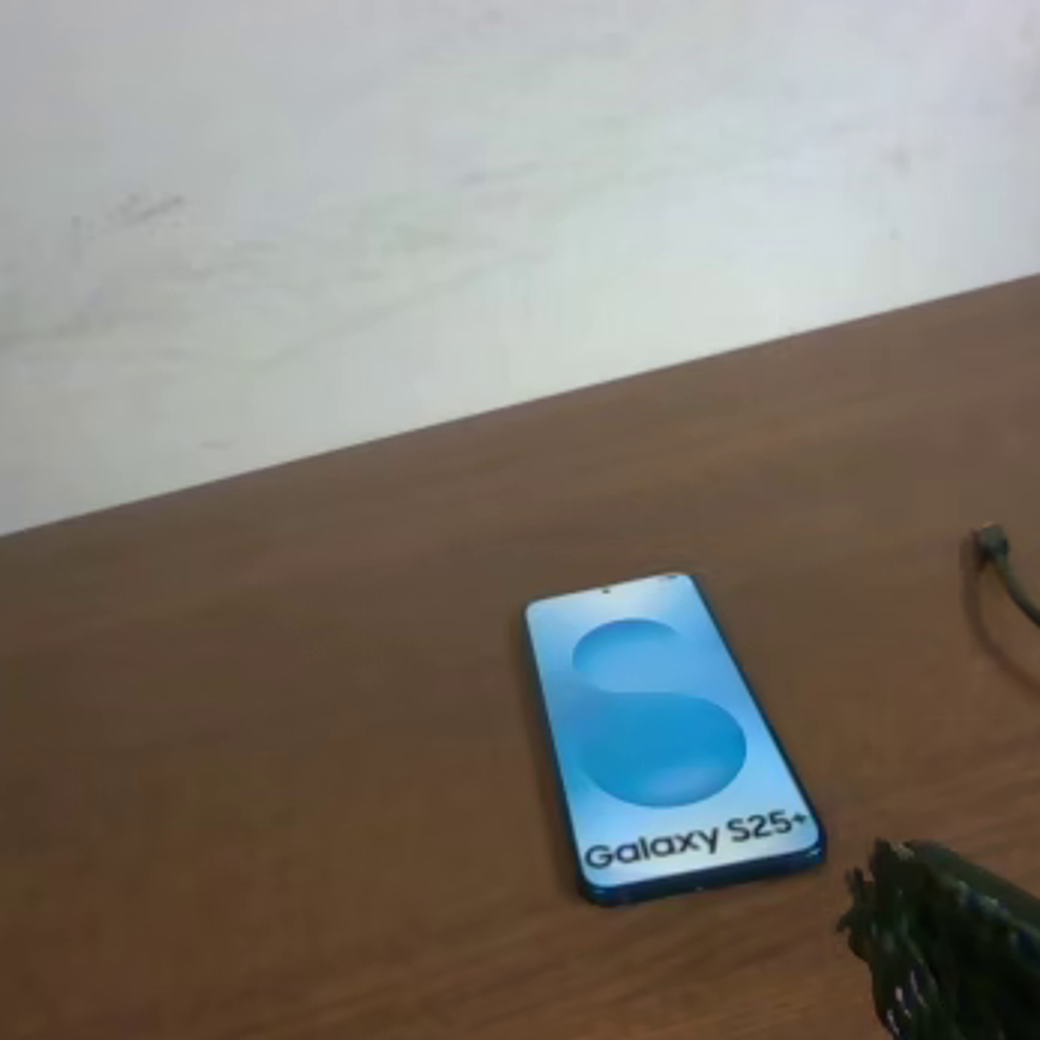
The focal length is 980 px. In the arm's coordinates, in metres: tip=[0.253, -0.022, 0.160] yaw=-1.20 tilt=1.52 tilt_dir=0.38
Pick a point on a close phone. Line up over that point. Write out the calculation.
Close phone: pixel (687, 807)
Where the gripper would land: below the image
Gap right in the image ≈ 0.048 m
Gap up in the image ≈ 0.165 m
Image right, in the arm's axes = (cos(yaw), sin(yaw)) = (cos(-1.20), sin(-1.20)) = (0.362, -0.932)
Image up, in the arm's axes = (-sin(yaw), cos(yaw)) = (0.932, 0.362)
Move = gap right * image right + gap up * image up = 0.048 * (0.362, -0.932) + 0.165 * (0.932, 0.362) = (0.171, 0.015) m
Goal = tip + move = (0.253, -0.022) + (0.171, 0.015) = (0.424, -0.007) m
Length of the move = sqrt(0.171^2 + 0.015^2) = 0.172 m
Lined up to begin with (within 0.02 m)? 0.172 >= 0.02, so no
